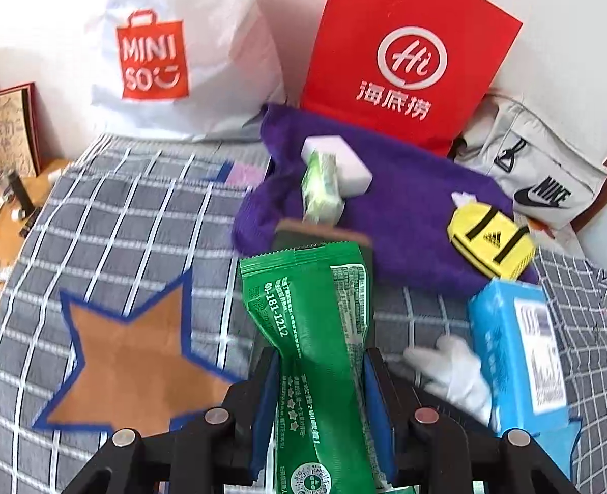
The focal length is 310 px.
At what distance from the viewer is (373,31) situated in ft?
0.951

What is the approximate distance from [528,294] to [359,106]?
30.4cm

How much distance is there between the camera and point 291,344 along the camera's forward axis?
10.9 centimetres

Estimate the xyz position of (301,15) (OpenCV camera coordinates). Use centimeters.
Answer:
(-0.8, -33.3, 35.8)

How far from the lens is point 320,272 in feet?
0.400

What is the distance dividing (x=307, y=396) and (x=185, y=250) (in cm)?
21.4

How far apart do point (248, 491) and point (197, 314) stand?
0.145 m

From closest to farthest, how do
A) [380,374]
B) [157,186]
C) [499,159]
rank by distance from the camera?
[380,374], [157,186], [499,159]

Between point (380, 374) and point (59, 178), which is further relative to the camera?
point (59, 178)

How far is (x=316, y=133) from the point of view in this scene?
38.7 centimetres

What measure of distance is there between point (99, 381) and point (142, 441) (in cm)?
18.0

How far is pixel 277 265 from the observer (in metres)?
0.126

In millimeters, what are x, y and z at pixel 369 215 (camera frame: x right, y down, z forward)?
(74, -36, 346)

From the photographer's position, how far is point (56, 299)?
0.213 metres

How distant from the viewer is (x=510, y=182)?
1.352 ft

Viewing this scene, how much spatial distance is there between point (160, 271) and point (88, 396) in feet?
0.416

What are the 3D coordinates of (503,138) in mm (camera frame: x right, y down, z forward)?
(303, -175, 390)

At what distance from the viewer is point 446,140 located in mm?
398

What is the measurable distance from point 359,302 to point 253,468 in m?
0.075

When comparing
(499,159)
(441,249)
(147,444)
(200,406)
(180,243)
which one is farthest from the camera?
(499,159)

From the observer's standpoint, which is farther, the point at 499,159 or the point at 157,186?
the point at 499,159

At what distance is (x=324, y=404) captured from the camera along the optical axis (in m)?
0.096
